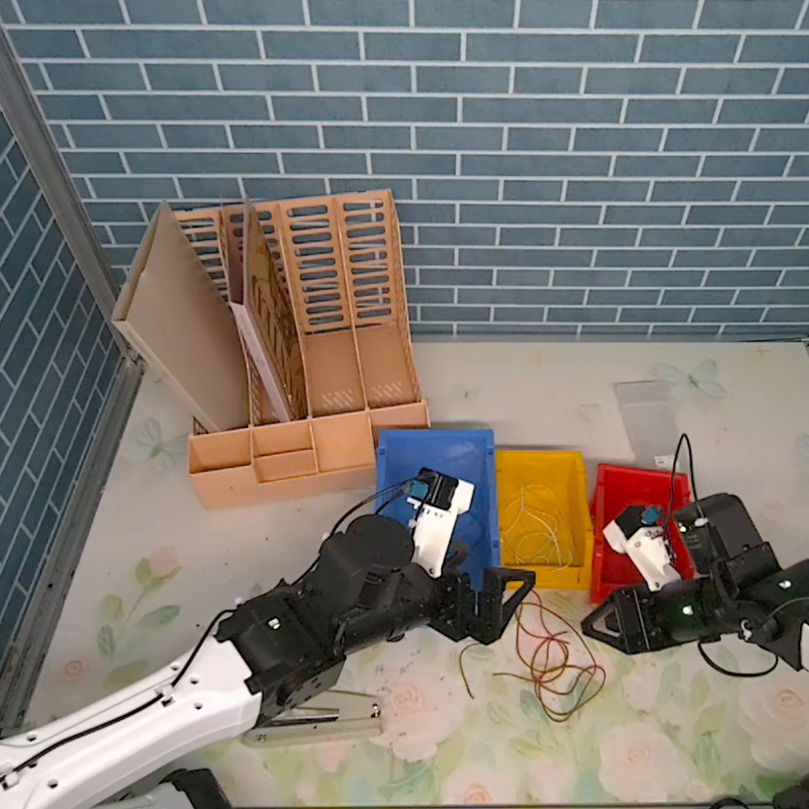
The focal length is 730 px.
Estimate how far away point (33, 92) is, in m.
0.934
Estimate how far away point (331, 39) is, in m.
0.887
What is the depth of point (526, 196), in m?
1.056
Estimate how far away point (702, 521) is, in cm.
67.3
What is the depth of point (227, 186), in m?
1.049
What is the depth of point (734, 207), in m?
1.077
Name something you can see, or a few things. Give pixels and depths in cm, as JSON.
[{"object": "beige folder board", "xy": [171, 300], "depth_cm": 99.0}, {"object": "peach desk file organizer", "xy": [335, 269], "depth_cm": 111.6}]
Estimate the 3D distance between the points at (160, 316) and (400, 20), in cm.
49.3
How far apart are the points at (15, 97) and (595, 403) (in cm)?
89.6
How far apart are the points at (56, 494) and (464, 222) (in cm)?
71.3
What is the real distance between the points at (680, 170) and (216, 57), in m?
0.636
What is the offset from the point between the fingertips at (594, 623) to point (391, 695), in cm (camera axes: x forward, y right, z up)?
4.3, -23.2, -9.8
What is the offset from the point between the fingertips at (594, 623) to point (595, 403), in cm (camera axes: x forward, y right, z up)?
33.4, 6.7, 24.8
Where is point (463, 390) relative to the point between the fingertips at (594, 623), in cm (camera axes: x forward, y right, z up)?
34.9, -14.2, 26.8
